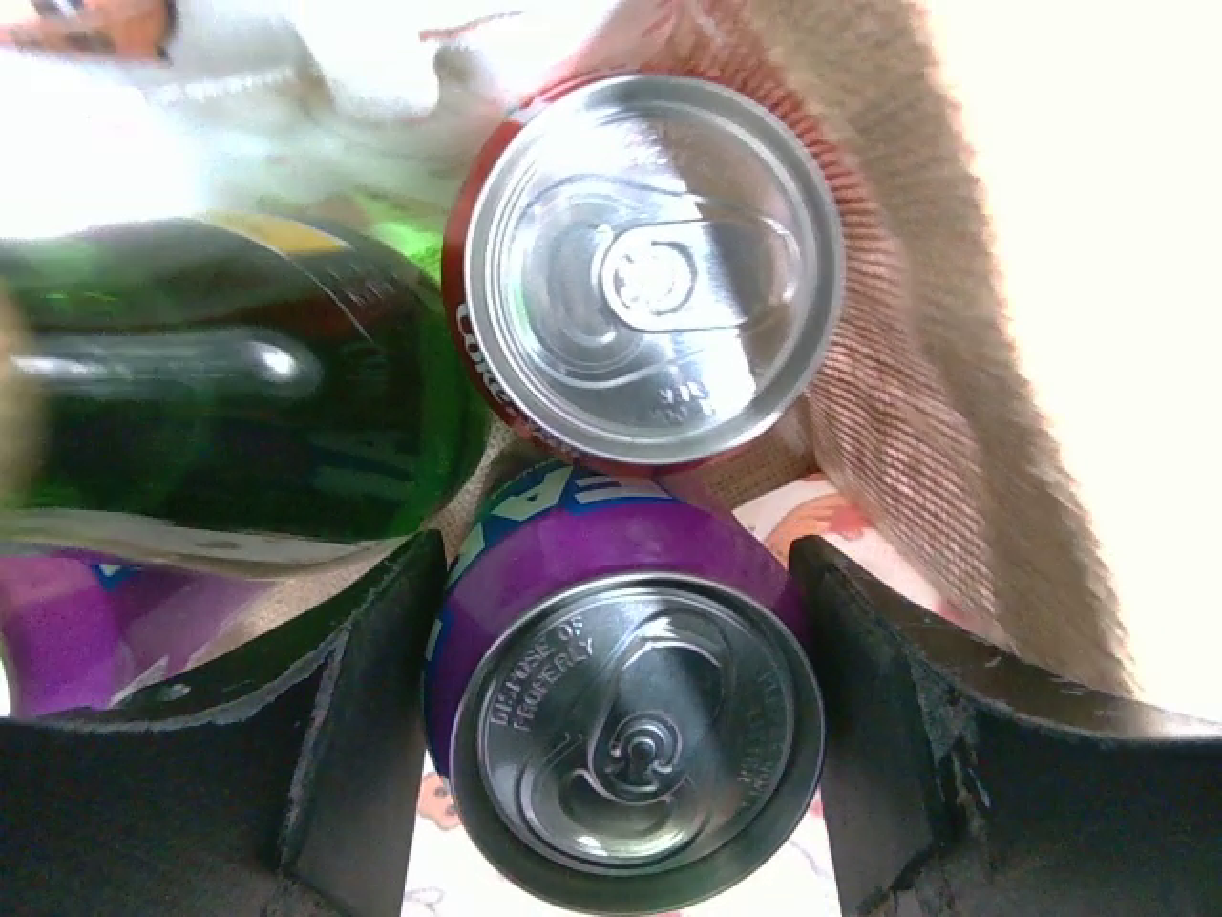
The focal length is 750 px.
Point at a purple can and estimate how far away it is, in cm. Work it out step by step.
Location: (625, 707)
Edges: (429, 658), (822, 735)
Size in the image = √((822 − 429)² + (735 − 658)²) = 400 px
Real size ≈ 5.8 cm
Distance from the camera = focal length × real size ÷ size in the image = 750 × 5.8 ÷ 400 = 10.9 cm
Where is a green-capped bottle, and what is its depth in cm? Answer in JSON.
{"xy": [249, 381], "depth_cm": 10.0}
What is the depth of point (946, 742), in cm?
7.7
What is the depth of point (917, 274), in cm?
10.0
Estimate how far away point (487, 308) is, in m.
0.104
